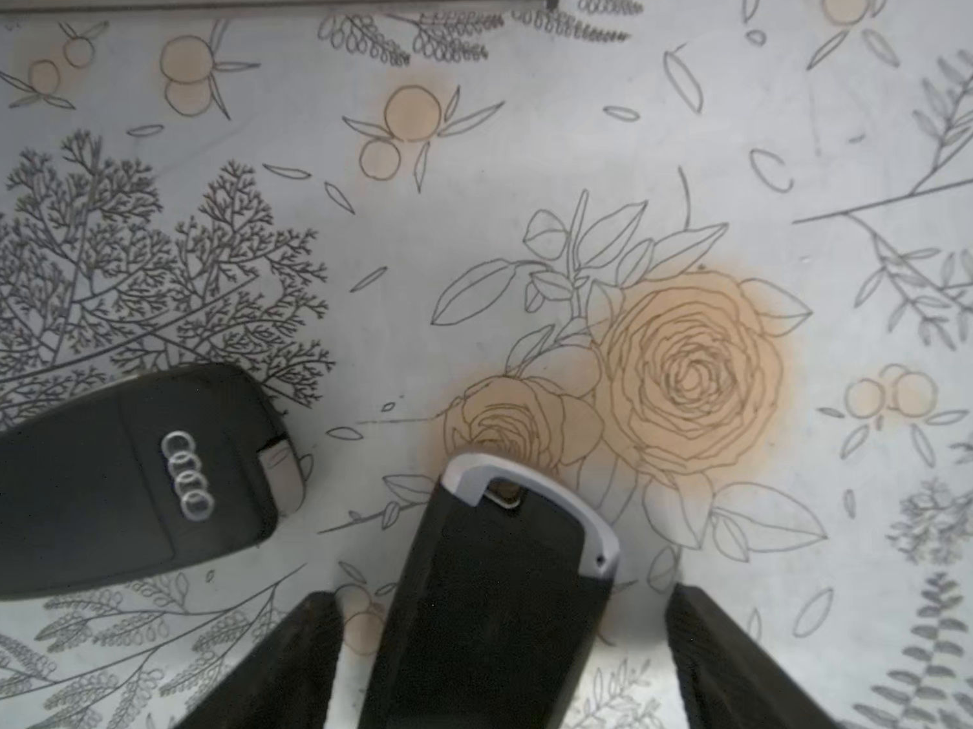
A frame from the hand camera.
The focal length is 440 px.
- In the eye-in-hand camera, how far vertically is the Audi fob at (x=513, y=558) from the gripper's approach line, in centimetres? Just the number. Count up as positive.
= 1.7
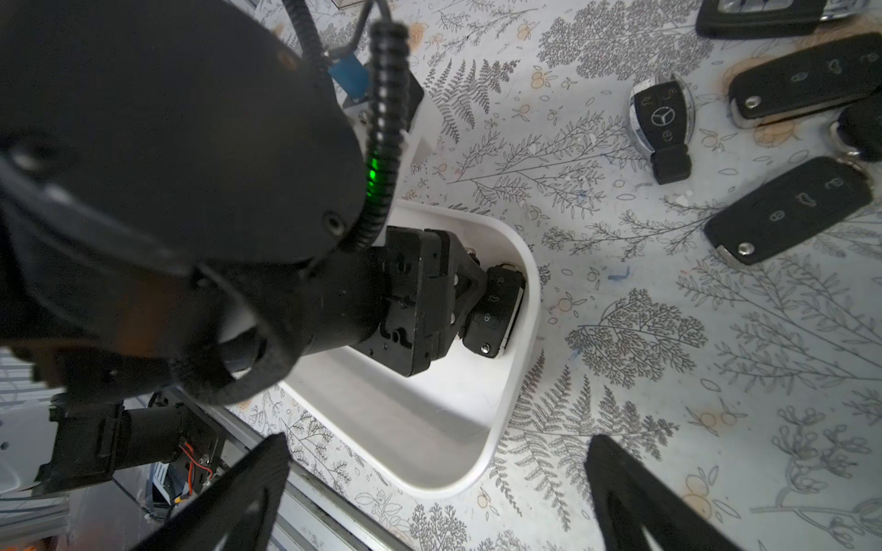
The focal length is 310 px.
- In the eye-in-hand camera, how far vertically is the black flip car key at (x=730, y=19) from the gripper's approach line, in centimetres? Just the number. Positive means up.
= 13.8
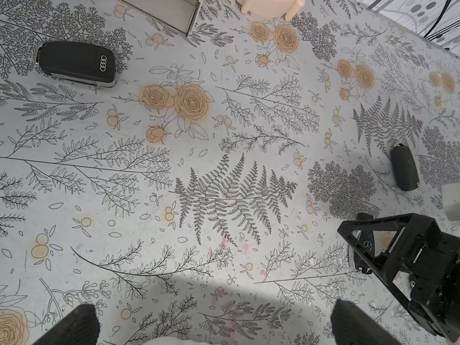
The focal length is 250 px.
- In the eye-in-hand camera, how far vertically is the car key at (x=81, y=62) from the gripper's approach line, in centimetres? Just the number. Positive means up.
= 7.1
